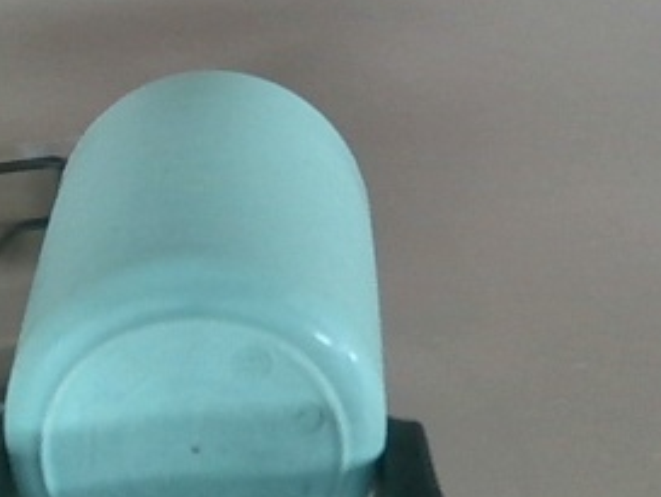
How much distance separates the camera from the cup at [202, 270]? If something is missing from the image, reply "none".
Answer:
13.5 centimetres
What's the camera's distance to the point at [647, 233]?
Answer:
43.7 centimetres
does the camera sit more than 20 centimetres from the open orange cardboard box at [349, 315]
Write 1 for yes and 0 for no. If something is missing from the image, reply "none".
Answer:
none
